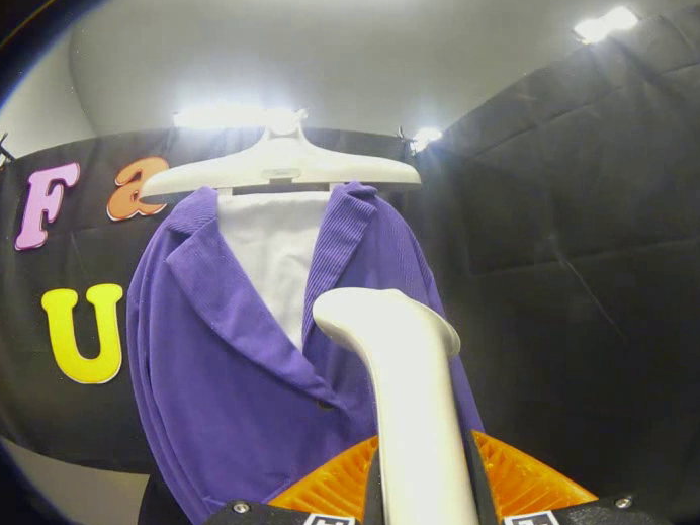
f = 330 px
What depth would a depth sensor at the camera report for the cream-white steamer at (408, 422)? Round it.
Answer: 11 cm
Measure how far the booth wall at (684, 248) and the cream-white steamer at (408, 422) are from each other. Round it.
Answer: 56 cm
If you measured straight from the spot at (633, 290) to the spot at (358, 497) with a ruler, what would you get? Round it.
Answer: 59 cm
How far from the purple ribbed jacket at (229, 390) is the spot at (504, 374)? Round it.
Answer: 67 cm
